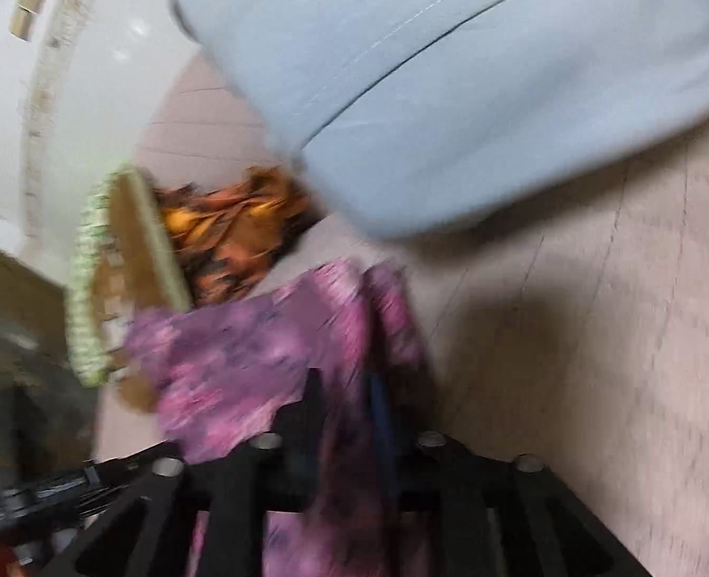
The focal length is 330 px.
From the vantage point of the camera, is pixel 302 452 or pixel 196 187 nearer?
pixel 302 452

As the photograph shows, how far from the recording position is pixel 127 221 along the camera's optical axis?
30.2 centimetres

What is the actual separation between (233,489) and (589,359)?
4.72 inches

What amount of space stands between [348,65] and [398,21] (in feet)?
0.067

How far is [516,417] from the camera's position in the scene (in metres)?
0.105

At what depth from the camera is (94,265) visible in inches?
18.09

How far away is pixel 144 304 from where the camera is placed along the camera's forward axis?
0.283 metres

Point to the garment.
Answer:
(249, 359)

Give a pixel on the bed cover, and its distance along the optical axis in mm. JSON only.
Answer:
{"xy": [598, 327], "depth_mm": 97}

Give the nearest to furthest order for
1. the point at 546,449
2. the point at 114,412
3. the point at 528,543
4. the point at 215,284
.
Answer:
the point at 528,543 < the point at 546,449 < the point at 215,284 < the point at 114,412

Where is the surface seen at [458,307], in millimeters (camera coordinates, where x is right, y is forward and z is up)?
(48, 146, -9)

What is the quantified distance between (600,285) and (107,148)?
851 millimetres

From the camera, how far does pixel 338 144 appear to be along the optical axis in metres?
0.088

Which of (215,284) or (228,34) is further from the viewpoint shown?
(215,284)

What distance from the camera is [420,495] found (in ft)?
0.214

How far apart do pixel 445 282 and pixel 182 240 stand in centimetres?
25.1

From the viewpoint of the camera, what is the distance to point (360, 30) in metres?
0.072

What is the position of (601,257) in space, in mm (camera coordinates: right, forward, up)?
(101, 105, 13)

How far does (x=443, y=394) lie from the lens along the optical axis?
0.431 feet

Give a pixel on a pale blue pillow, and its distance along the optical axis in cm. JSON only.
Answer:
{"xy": [440, 63], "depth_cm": 6.9}
